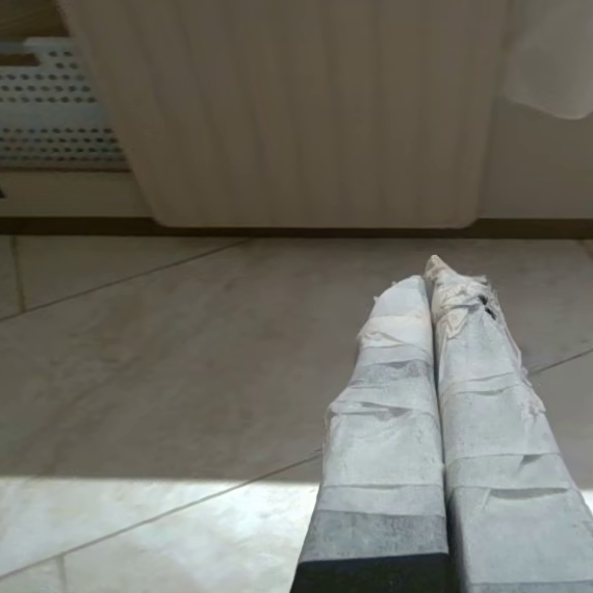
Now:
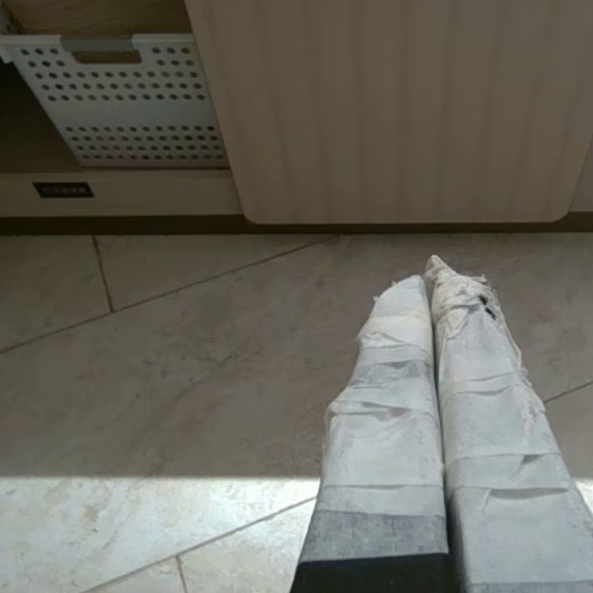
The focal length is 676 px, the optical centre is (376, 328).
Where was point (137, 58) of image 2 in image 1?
[36, 61]
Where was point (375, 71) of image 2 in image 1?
[258, 76]
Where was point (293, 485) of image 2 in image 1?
[182, 487]
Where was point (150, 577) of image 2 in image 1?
[30, 577]
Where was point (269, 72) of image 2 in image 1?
[154, 76]
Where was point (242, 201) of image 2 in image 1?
[150, 203]
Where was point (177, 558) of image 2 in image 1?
[59, 557]
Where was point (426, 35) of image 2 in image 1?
[302, 41]
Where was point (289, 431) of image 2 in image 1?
[183, 433]
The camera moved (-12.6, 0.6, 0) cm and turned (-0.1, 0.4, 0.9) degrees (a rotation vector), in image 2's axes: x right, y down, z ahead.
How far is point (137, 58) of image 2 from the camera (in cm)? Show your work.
In image 1: (36, 61)
Lens distortion: small
With the camera's turn undone = (36, 61) rotated by (0.1, -0.4, -0.9) degrees = (26, 64)
Parallax in x = 26 - 137 = -111 px
Pixels from centre = 26 - 376 = -350 px
Depth = (focal length * move right - pixels from centre * move ahead) / parallax = (676 * (-12.6) - (-350) * 0) / (-111) = (-8517.6 - 0) / (-111) = -8517.6 / (-111) = 76.7 cm
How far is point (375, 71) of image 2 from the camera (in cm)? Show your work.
In image 1: (258, 76)
Lens distortion: small
With the camera's turn undone = (258, 76) rotated by (0.1, -0.4, -0.9) degrees = (249, 76)
Parallax in x = 249 - 375 = -126 px
Pixels from centre = 249 - 376 = -127 px
Depth = (focal length * move right - pixels from centre * move ahead) / parallax = (676 * (-12.6) - (-127) * 0) / (-126) = (-8517.6 - 0) / (-126) = -8517.6 / (-126) = 67.6 cm
